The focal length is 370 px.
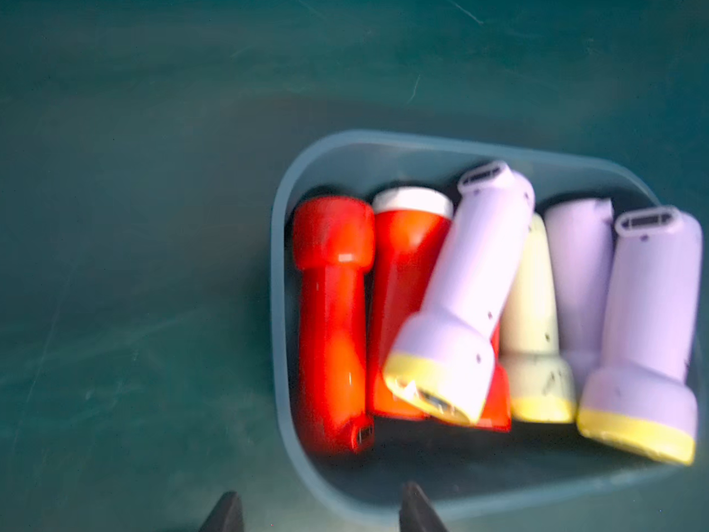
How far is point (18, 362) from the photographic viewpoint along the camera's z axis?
0.165 m

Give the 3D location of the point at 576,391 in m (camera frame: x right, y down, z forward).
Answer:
(0.120, 0.064, 0.216)

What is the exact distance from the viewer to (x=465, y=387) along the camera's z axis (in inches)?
6.40

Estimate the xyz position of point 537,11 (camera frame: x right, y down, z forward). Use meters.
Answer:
(0.154, -0.203, 0.336)

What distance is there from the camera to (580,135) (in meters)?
0.324

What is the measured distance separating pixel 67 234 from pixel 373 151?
16.2 cm

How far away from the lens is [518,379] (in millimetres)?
216

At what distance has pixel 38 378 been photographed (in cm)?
16.7

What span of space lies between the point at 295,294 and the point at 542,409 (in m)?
0.145

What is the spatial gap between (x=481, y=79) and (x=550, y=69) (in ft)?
0.238

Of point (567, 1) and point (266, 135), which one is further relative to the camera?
point (567, 1)

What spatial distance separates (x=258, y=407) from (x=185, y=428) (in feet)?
0.123

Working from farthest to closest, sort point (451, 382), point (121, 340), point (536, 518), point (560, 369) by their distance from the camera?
1. point (536, 518)
2. point (560, 369)
3. point (121, 340)
4. point (451, 382)

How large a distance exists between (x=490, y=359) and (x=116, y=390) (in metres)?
0.180

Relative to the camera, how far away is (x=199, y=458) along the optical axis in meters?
0.185

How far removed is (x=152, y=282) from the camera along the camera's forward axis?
0.192 metres

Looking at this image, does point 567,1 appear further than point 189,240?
Yes

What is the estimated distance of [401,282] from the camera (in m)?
0.198

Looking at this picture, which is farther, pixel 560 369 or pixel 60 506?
pixel 560 369

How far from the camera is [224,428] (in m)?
0.191

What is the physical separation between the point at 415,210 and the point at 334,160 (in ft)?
0.169

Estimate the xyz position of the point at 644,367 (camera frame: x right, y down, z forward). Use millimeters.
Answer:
(138, 46, 193)

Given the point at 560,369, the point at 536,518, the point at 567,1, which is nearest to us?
the point at 560,369
